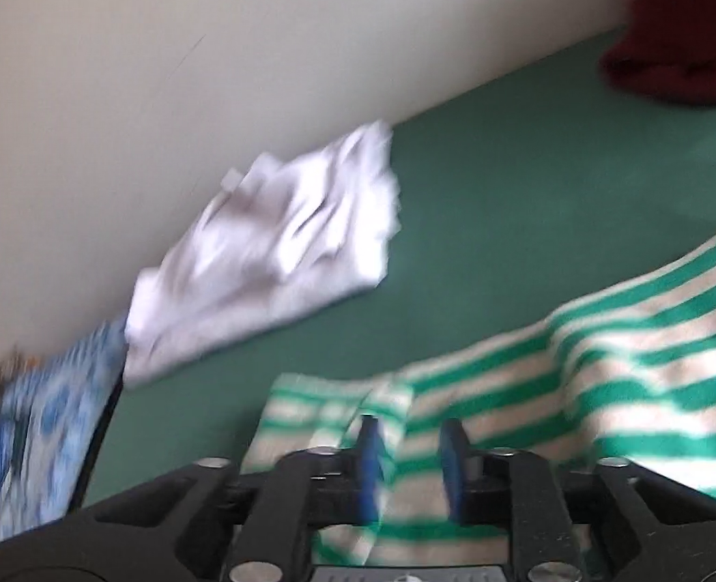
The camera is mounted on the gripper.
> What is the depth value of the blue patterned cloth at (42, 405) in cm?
65.7
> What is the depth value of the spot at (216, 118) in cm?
43.6
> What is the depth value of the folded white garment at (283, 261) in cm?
32.3
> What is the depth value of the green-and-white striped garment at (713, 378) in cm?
15.0
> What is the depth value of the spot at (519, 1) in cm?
32.8
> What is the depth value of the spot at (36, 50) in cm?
38.0
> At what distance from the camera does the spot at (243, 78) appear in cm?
40.7
